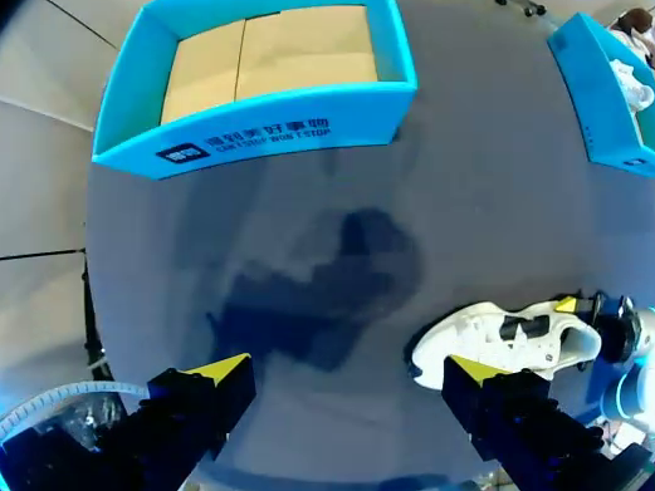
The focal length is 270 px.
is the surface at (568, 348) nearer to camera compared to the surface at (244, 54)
Yes.

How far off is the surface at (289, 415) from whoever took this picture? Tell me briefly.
Seen from the camera, the surface at (289, 415) lies at a depth of 35.2 centimeters.

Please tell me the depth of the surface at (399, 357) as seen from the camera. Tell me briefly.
Relative to the camera, the surface at (399, 357) sits at a depth of 33.7 centimeters.

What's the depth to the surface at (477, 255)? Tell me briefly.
Along the camera's viewing axis, the surface at (477, 255) is 32.5 centimeters out.

